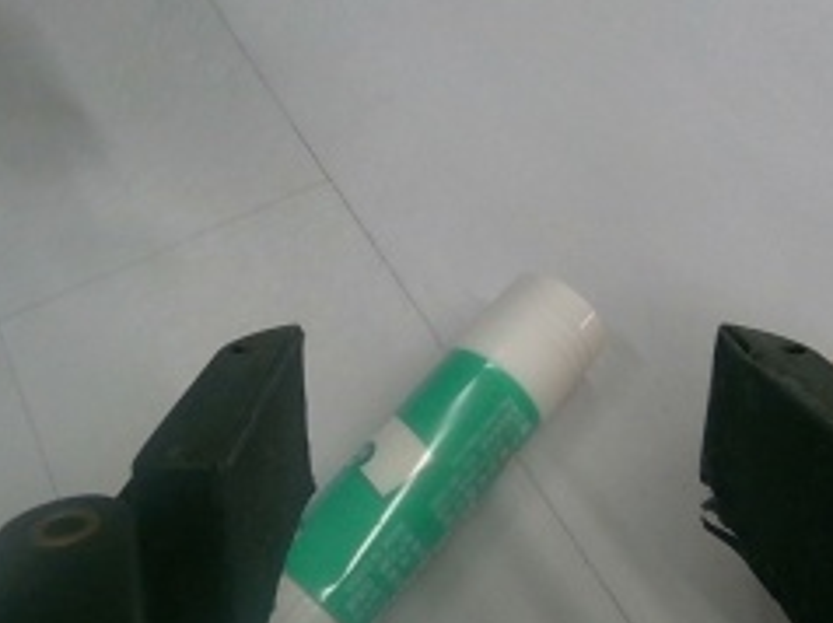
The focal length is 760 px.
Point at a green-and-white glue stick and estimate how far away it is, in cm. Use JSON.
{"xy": [432, 474], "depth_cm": 14.3}
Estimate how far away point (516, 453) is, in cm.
17.0
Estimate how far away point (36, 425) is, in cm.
17.3
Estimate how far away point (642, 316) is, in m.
0.189
